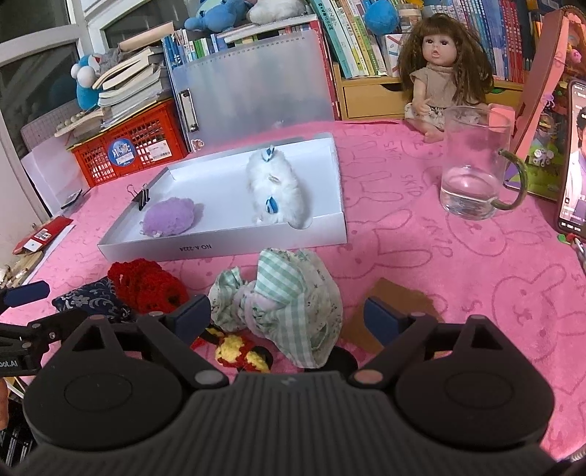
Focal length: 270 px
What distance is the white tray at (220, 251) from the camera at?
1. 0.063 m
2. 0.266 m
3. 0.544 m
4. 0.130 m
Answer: 2
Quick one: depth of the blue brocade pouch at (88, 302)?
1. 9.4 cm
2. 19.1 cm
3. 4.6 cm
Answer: 2
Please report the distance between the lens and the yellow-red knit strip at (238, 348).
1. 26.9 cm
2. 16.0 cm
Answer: 2
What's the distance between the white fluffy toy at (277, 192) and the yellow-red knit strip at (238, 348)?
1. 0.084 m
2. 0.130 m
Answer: 2
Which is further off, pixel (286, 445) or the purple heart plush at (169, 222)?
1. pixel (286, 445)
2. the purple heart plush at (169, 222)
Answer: 2
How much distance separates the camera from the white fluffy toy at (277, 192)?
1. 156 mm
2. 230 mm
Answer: 2
